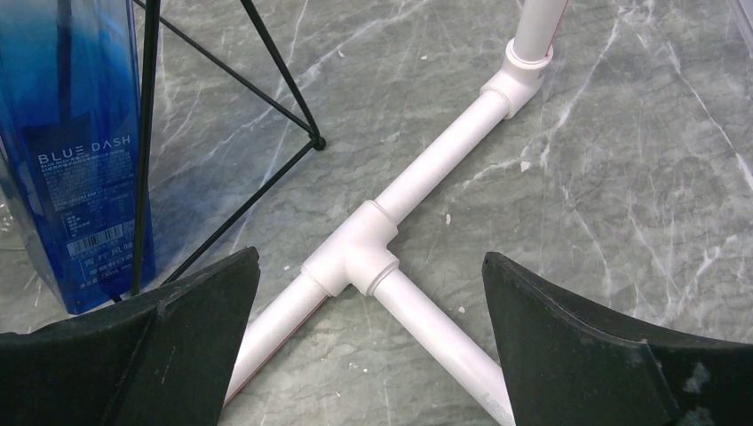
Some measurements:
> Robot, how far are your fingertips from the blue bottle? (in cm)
16.7 cm.
